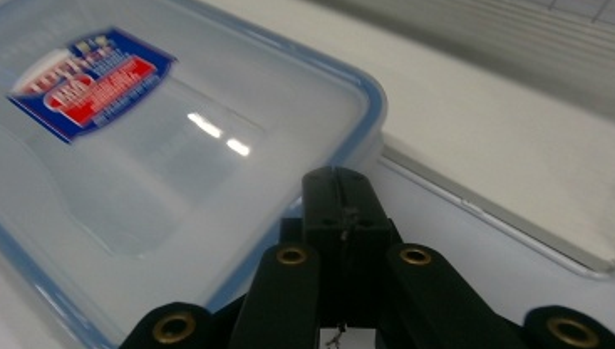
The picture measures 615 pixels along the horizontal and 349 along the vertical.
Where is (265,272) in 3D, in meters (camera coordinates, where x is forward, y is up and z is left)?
(0.066, -0.018, 0.008)

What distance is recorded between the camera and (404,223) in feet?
0.58

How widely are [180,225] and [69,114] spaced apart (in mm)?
63

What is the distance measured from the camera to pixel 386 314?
2.92 inches

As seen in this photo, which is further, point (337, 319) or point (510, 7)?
point (510, 7)

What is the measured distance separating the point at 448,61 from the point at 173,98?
16.3cm

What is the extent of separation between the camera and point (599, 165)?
0.572 ft

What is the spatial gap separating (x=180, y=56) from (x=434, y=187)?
131 mm

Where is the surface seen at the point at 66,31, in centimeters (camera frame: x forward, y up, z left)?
(15.5, 6.2, 10.5)

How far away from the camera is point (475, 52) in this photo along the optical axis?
222mm

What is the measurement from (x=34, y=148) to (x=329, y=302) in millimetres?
111

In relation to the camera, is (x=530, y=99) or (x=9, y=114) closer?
(x=9, y=114)

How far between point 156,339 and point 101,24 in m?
0.15

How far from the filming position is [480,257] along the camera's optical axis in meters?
0.17

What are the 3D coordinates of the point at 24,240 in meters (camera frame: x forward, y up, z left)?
(0.101, -0.019, 0.082)

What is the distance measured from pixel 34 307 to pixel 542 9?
333 millimetres

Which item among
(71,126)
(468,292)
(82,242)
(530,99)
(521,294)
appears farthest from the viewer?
(530,99)

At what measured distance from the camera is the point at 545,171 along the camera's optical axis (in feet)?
0.57

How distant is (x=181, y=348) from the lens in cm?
5.0

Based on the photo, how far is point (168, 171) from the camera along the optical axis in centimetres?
11.3

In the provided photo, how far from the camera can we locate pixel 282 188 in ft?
0.34

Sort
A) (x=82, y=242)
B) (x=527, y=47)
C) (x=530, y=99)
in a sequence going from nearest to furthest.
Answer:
(x=82, y=242), (x=530, y=99), (x=527, y=47)

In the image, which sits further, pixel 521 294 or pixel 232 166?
pixel 521 294
